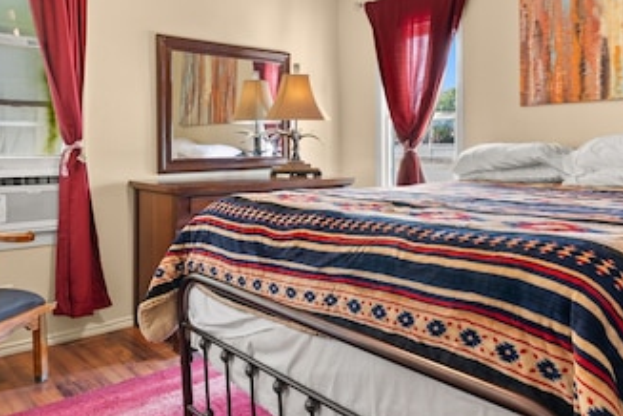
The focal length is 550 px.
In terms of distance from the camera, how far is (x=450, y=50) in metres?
3.85

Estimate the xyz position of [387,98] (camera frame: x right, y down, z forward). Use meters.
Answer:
(0.60, -0.86, 4.21)

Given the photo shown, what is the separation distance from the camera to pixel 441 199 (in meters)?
2.19

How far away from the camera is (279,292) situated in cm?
171

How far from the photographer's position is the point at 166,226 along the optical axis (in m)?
3.34

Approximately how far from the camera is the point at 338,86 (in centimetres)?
481

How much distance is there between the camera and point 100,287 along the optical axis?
3.43 m

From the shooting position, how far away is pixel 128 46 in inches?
139

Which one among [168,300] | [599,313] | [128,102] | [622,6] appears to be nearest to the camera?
[599,313]

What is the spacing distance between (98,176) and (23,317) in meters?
1.09

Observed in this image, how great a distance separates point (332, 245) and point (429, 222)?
0.28 m

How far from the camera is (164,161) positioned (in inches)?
148

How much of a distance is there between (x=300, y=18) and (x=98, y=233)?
2312 millimetres

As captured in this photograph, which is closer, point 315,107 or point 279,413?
point 279,413

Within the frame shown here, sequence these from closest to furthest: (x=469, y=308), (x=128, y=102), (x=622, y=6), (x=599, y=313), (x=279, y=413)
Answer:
(x=599, y=313), (x=469, y=308), (x=279, y=413), (x=622, y=6), (x=128, y=102)

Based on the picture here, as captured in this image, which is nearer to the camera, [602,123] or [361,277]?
[361,277]

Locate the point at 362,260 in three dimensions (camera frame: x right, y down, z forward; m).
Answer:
(0.14, 0.13, 1.47)

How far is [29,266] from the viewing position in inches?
129

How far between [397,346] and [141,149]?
2.76m

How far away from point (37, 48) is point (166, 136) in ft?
3.00

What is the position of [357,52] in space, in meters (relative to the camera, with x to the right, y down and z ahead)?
(0.40, -1.35, 4.62)

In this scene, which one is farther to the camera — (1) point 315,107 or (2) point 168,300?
(1) point 315,107

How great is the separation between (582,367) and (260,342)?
1.15 m
